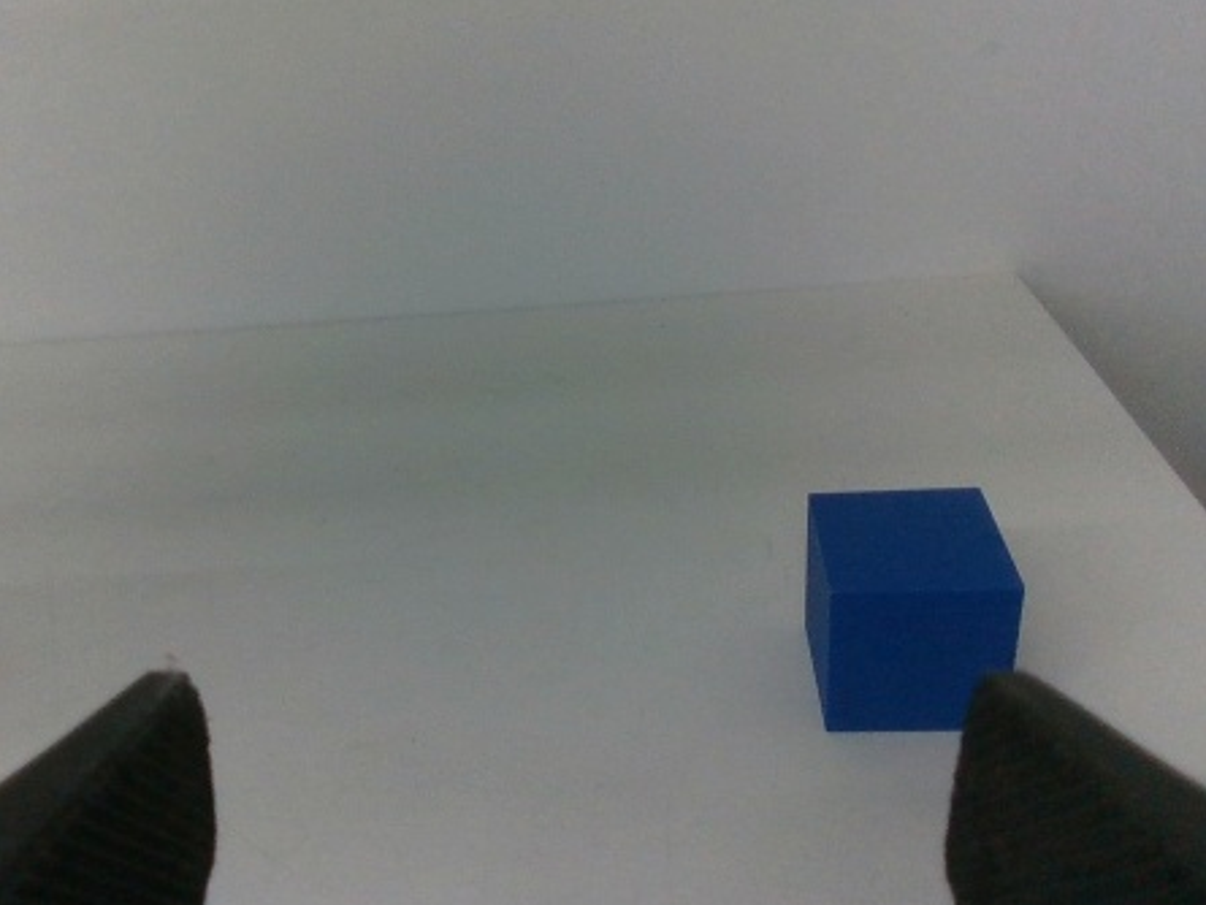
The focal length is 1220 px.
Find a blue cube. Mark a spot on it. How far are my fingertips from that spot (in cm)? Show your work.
Where the fingertips would meet: at (575, 775), depth ≈ 11.9 cm
Blue cube: at (911, 605), depth ≈ 32.6 cm
Ahead = object depth - fingertip depth = 32.6 - 11.9 = 20.7 cm
Right of the fingertips ≈ 10.2 cm
Down from the fingertips ≈ 1.0 cm
Straight-line distance = √(ahead² + right² + down²) = √(20.7² + 10.2² + 1.0²) = 23.1 cm
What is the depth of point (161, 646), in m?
0.41
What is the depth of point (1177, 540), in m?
0.42
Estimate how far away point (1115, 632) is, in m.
0.38
